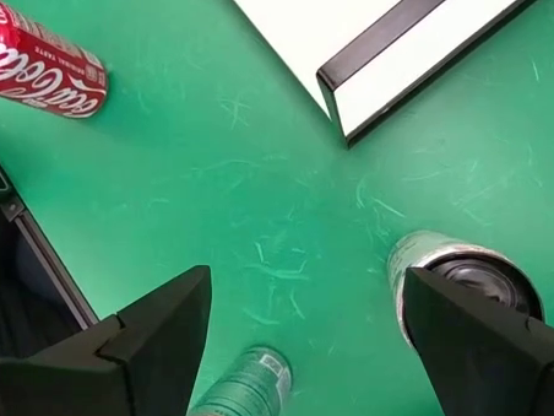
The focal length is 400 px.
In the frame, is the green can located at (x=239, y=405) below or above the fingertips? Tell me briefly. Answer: The green can located at (x=239, y=405) appears below the fingertips in the frame.
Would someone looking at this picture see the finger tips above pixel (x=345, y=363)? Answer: Yes.
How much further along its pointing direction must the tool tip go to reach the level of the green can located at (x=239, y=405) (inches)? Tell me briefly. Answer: It's 3.9 inches.
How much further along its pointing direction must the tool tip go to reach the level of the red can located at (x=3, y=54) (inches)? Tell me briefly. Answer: It's 7.8 inches.
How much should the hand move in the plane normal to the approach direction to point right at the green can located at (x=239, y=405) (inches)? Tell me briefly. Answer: The gripper should go 1.3 inches left and 5.7 inches down.
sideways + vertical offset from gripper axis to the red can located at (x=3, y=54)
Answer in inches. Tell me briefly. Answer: Move 7.8 inches left and 2.6 inches up.
